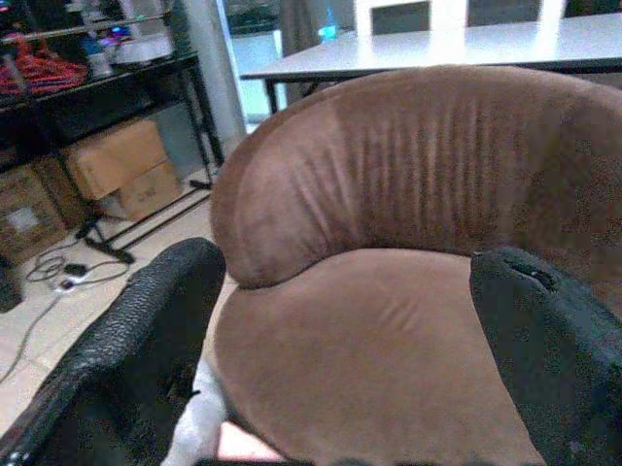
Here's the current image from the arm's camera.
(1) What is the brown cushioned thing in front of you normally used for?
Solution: Sitting on.
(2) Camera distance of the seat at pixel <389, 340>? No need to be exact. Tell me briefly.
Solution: About 63 cm from the camera.
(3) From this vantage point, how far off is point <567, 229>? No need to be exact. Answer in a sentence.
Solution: It's roughly 65 cm from the lens.
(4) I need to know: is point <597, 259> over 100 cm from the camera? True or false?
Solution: false
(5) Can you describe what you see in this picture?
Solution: Between my two dark gripper fingers is a brown cushioned seat with a curved back, with a white-topped table behind it and cardboard boxes and a black rack on the left.
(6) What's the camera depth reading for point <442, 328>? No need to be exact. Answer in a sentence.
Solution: It's about 64 cm away.
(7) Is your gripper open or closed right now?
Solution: It is open.
